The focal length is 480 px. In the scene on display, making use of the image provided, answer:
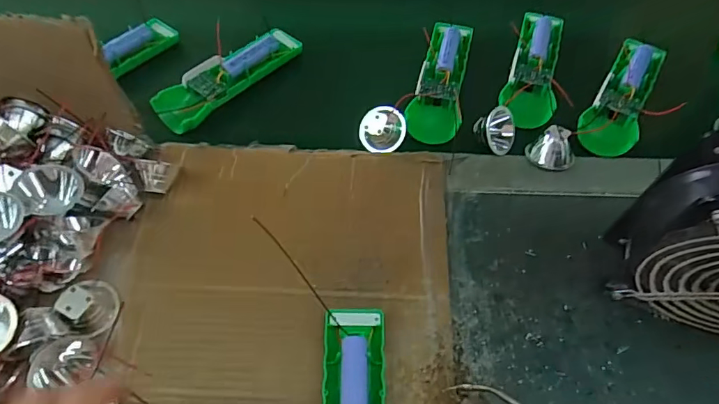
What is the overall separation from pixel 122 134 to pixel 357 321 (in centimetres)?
24.1

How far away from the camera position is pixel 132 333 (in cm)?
35.1

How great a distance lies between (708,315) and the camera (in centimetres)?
32.8

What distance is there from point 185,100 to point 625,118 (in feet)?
1.288

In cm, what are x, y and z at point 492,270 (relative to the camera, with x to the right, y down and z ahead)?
(10.5, 5.4, 37.9)

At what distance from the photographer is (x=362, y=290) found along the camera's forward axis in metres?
0.370

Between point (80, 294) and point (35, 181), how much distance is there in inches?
3.31

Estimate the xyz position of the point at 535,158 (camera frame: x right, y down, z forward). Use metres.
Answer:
(0.153, -0.038, 0.419)

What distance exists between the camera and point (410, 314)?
35.8 centimetres

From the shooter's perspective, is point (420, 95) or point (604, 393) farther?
point (420, 95)

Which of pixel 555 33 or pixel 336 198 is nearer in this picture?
pixel 336 198

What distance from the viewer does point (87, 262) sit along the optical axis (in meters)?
0.361

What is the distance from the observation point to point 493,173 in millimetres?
415

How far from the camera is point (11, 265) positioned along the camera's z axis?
334mm

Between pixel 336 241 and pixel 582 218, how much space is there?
0.659ft

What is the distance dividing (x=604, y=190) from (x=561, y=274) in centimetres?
7.7

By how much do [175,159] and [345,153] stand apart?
0.490ft

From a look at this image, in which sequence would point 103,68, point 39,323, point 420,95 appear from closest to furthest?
point 39,323
point 103,68
point 420,95

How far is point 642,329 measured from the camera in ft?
1.156

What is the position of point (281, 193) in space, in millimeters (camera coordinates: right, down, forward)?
(-66, -7, 405)

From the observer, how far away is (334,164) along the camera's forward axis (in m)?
0.416

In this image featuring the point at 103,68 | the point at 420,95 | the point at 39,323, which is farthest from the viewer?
the point at 420,95

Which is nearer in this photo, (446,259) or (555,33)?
(446,259)
